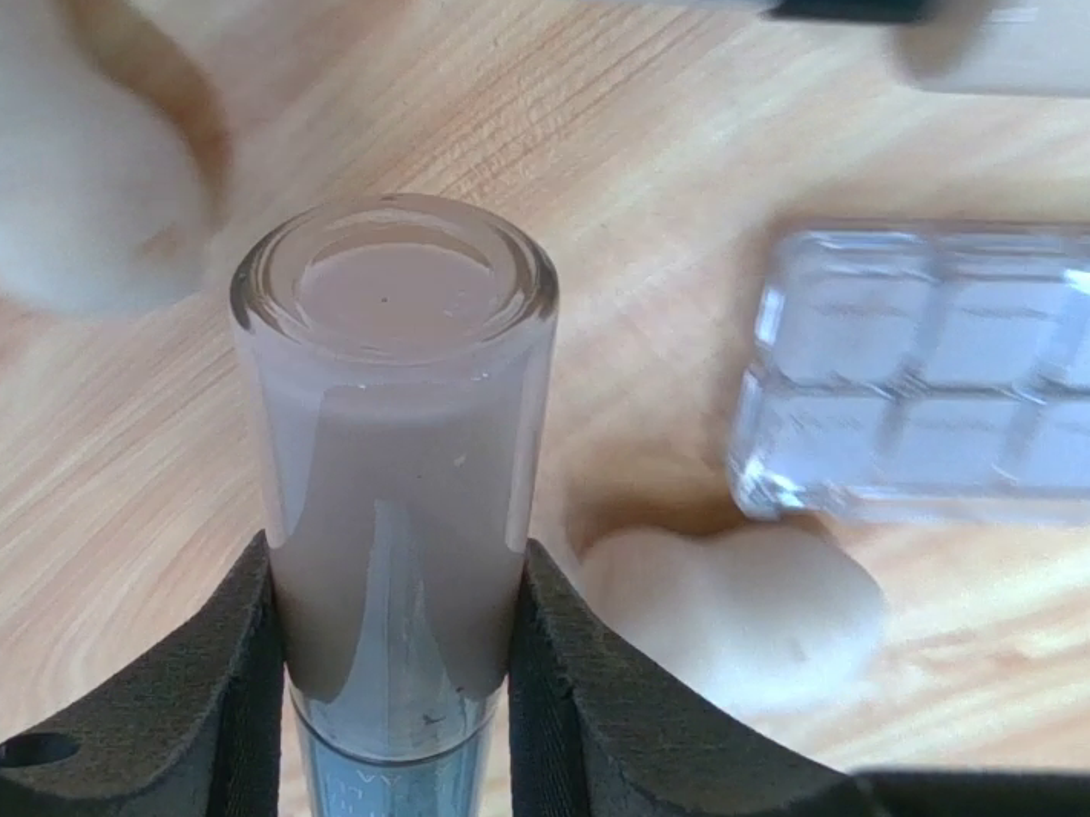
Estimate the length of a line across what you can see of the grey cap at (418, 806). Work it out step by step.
Actual size ~ 2.5 cm
Edge pixels: (311, 800), (477, 810)
Size in pixels = sqrt((477 - 311)**2 + (810 - 800)**2) = 166 px
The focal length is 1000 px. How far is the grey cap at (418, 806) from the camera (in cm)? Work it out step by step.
Distance from the camera = focal length * actual size / size in pixels = 1000 * 2.5 / 166 = 15.1 cm
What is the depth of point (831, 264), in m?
0.149
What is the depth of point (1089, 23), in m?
0.102
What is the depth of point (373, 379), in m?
0.093
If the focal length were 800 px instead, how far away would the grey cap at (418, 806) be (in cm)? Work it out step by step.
Distance from the camera = focal length * actual size / size in pixels = 800 * 2.5 / 166 = 12.0 cm
